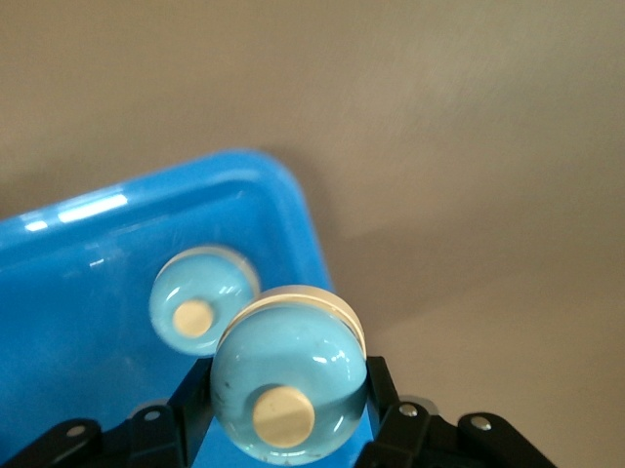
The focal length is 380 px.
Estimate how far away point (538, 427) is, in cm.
26.8
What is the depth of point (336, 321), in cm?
13.5
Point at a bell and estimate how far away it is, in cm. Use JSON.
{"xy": [286, 384], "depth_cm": 12.0}
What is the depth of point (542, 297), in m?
0.253
